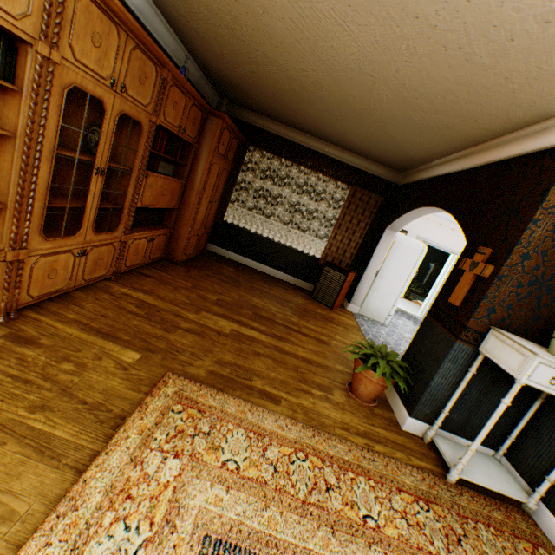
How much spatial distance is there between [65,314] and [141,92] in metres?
2.29

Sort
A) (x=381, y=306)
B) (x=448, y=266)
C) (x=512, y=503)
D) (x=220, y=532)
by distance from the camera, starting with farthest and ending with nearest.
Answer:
(x=448, y=266) > (x=381, y=306) > (x=512, y=503) > (x=220, y=532)

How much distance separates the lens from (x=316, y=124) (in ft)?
16.6

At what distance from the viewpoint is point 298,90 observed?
3.94 meters

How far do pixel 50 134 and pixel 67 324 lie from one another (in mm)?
1551

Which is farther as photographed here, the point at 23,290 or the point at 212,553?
the point at 23,290

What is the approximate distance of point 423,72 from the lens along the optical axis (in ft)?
8.20

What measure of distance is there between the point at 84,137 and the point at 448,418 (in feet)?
15.3

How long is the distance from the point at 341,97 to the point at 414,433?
410 cm

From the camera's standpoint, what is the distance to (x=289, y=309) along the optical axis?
16.6 ft

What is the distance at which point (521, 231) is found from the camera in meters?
2.42

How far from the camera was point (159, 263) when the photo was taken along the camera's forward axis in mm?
4734

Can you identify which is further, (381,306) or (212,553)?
(381,306)

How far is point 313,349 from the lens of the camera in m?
3.91

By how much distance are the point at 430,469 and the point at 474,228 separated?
247cm

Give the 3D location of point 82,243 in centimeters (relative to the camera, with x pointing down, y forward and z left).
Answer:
(-34, 279, 195)

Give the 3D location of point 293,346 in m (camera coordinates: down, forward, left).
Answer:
(0.93, 3.75, -0.22)

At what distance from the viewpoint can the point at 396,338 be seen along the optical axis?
587 cm

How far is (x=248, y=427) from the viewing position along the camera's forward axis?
2.13 metres

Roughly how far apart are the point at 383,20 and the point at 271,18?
3.64 ft

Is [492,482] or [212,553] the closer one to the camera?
[212,553]

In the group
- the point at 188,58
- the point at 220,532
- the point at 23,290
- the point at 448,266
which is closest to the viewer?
the point at 220,532

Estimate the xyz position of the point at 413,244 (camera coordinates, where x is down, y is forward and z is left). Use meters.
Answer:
(-0.72, 6.17, -3.02)
